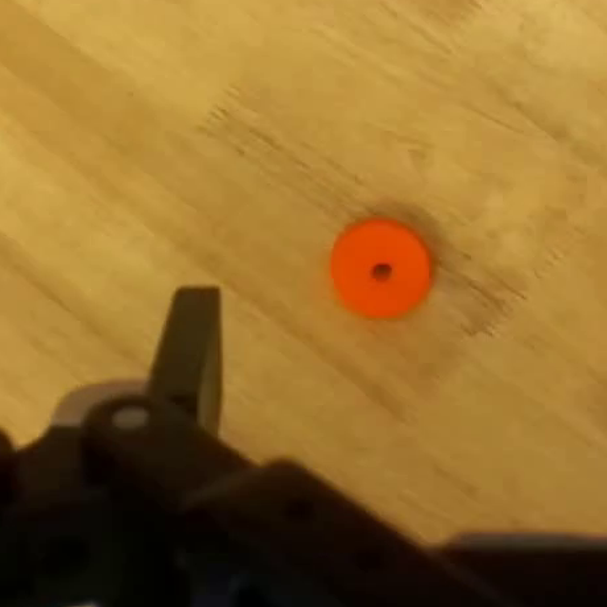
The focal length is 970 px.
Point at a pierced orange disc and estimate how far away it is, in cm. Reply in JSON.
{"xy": [382, 259], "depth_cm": 34.9}
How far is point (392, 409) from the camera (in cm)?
37.8
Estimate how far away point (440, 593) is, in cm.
7.8
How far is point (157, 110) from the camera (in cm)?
35.1
